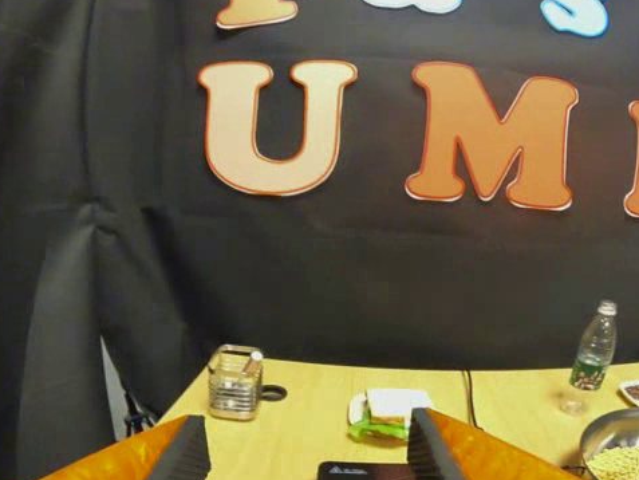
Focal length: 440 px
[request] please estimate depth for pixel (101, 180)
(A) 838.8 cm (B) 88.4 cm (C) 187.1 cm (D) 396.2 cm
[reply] B
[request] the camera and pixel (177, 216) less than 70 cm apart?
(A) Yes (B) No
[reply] B
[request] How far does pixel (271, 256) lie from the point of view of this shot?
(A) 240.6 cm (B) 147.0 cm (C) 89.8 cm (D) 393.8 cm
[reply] C
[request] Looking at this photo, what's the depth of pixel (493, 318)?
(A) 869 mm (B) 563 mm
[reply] A
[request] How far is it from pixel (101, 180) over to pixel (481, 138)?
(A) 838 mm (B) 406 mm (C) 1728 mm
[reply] A
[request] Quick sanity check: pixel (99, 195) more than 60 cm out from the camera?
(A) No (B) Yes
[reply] B
